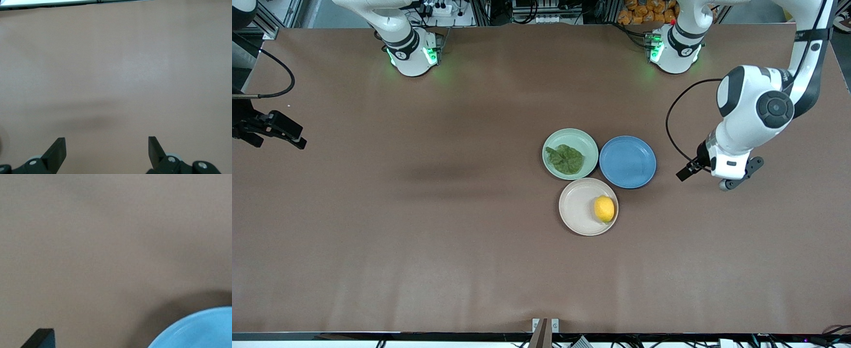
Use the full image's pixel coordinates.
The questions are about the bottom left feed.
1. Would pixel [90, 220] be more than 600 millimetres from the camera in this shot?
no
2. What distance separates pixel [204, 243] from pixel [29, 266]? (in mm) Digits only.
179
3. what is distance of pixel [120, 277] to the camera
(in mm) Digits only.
349
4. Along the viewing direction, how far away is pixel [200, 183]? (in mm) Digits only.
306
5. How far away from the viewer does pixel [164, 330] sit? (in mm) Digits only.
336
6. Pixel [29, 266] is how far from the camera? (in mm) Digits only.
364
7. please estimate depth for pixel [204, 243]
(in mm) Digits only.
323
